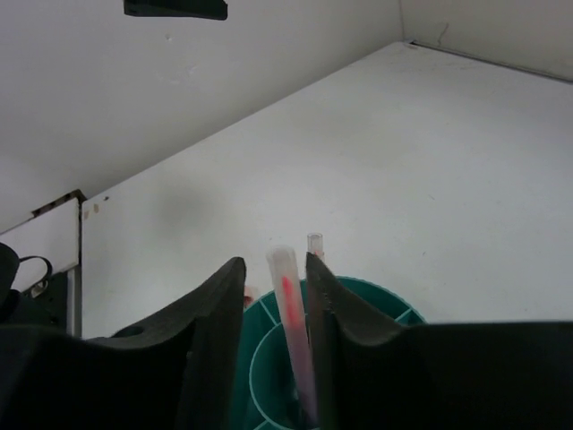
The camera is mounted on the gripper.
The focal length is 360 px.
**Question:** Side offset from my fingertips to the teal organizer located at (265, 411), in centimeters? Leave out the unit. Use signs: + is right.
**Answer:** -0.7

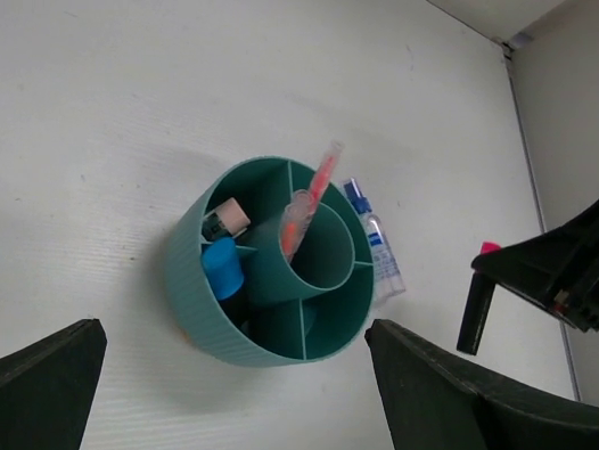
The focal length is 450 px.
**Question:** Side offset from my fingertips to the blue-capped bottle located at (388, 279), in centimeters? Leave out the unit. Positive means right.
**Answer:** +14.3

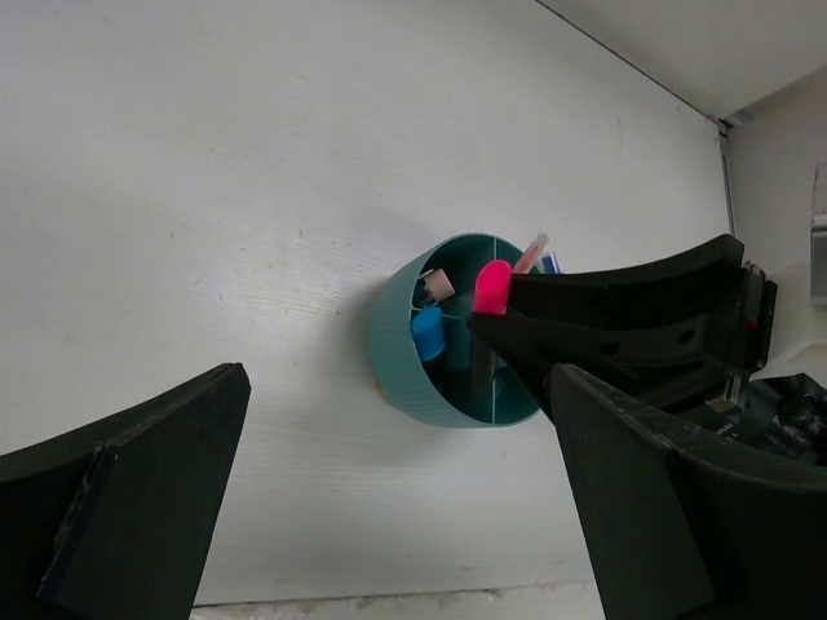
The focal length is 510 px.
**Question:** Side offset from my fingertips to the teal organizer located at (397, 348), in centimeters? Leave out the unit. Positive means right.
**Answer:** -0.8

